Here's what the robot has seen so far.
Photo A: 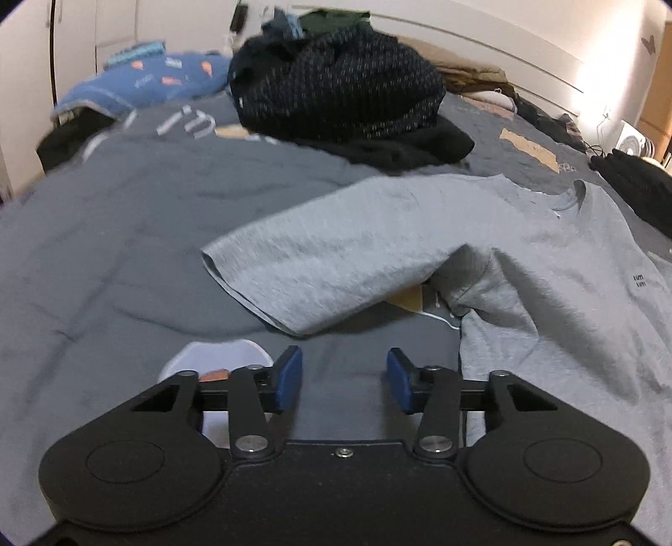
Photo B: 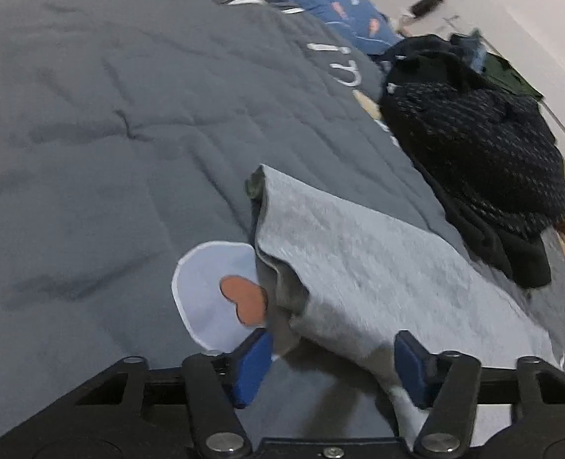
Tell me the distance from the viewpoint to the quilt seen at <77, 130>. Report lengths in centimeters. 17 centimeters
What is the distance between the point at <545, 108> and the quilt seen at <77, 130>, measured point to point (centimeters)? 179 centimeters
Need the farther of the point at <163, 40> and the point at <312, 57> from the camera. The point at <312, 57>
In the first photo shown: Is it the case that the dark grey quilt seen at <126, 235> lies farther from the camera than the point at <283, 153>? No
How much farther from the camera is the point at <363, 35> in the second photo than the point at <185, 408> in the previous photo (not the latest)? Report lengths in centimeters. 74 centimeters
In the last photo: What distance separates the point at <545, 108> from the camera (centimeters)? 129 centimeters
